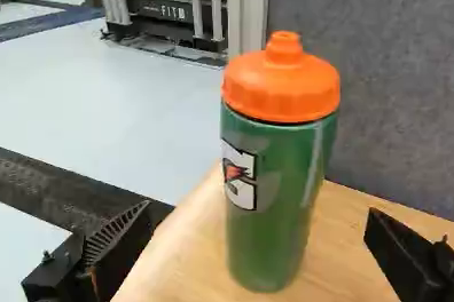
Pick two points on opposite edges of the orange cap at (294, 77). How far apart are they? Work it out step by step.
Actual span ≈ 6.2 cm
Endpoints: (224, 77), (338, 77)
Span in the image = 338 - 224 = 114 px
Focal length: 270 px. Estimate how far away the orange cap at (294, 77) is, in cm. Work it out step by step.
Distance from the camera = focal length × actual span / span in the image = 270 × 6.2 / 114 = 14.7 cm
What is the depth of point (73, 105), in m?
1.872
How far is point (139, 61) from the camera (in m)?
2.533
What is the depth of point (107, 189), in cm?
129.2
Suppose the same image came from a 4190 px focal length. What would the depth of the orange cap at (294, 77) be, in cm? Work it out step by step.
Distance from the camera = focal length × actual span / span in the image = 4190 × 6.2 / 114 = 227.9 cm
